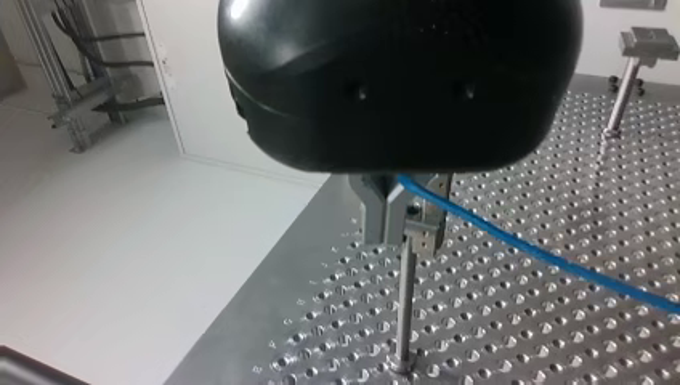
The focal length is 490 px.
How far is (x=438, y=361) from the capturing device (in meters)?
0.312

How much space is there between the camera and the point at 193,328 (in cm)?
120.3

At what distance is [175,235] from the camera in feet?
4.850

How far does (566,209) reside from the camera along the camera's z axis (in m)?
0.430

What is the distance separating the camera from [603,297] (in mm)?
350

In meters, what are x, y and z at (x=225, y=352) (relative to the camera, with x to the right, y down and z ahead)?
(-0.078, 0.098, 0.323)

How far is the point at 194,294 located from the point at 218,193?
44.6cm

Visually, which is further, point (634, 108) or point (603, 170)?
point (634, 108)

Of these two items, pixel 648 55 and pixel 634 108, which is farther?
pixel 634 108

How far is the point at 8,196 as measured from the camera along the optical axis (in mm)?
1674

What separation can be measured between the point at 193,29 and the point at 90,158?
72.3 centimetres

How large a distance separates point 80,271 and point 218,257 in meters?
0.384

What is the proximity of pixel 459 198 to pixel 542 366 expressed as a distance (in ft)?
0.587

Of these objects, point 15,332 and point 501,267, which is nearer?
point 501,267

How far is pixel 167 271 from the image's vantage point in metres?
1.357

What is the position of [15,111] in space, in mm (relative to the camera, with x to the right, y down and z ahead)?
(-1473, -411, 2189)

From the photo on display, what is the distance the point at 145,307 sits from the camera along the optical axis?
126.3 cm
